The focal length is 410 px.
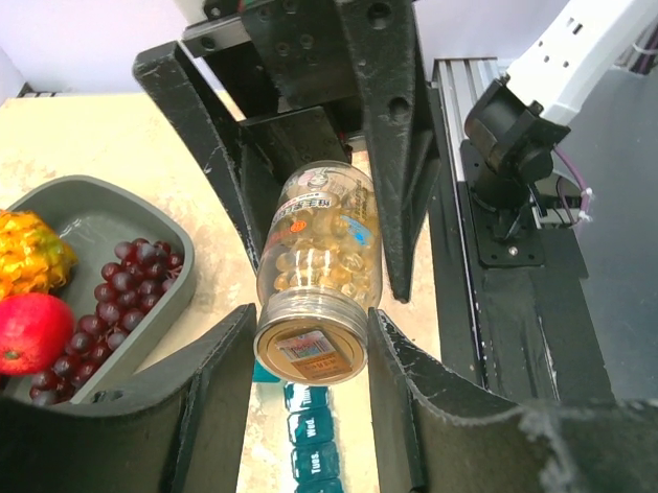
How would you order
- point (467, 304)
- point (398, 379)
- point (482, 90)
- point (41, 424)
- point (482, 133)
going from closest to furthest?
point (41, 424) → point (398, 379) → point (482, 133) → point (467, 304) → point (482, 90)

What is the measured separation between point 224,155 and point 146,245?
29.1 centimetres

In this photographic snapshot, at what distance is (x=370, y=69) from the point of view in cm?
14.2

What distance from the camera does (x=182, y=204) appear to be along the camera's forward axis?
21.41 inches

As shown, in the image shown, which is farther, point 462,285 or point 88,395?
point 462,285

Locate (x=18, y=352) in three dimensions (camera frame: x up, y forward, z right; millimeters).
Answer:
(-98, 374, -286)

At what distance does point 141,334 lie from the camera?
1.242 ft

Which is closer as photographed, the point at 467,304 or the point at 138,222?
the point at 467,304

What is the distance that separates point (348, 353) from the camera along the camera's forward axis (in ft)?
0.452

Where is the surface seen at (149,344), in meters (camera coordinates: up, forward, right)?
(-0.098, 0.408, -0.180)

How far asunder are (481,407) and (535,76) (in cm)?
38.0

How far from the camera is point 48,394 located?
0.376 m

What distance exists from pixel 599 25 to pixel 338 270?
32.5 cm

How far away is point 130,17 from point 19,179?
0.299 meters

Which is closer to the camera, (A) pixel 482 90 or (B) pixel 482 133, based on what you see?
(B) pixel 482 133

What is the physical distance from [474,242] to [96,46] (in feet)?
2.240

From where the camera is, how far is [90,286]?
0.477m

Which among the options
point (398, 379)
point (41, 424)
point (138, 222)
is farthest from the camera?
point (138, 222)

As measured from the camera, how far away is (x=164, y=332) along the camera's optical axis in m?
0.429

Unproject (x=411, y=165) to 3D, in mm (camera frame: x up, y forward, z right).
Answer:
(34, 169, 34)

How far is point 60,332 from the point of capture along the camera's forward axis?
39.8 centimetres

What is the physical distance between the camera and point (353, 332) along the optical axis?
0.132 m

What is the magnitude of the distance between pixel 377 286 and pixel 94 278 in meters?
0.441
